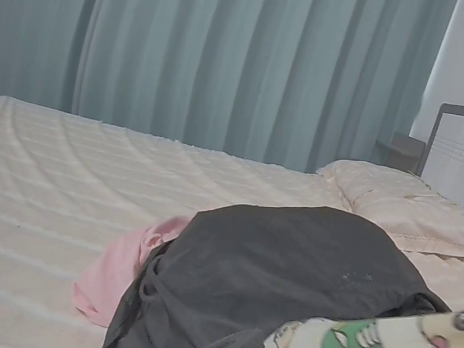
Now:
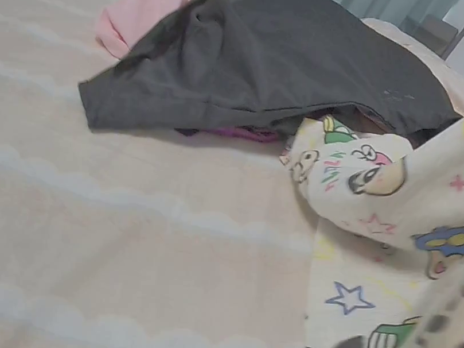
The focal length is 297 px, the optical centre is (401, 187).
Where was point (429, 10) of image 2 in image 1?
[395, 128]
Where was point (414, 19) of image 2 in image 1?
[383, 142]
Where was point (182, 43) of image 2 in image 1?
[142, 315]
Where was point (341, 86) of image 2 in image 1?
[284, 320]
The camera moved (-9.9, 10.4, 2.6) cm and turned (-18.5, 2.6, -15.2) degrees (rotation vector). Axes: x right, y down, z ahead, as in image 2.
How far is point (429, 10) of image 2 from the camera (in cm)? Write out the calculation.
In image 1: (395, 128)
Lens distortion: too large to triangulate
Estimated depth ≈ 146.7 cm
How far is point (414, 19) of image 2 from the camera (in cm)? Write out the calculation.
In image 1: (383, 142)
Lens distortion: too large to triangulate
Estimated depth ≈ 143.9 cm
